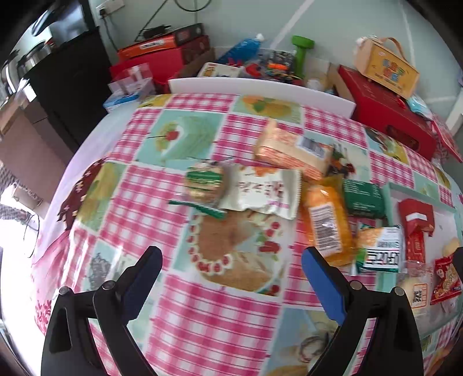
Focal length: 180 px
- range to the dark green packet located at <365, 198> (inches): 7
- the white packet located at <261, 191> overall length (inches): 3
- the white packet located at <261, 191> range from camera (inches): 7
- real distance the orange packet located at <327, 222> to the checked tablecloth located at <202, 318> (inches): 6
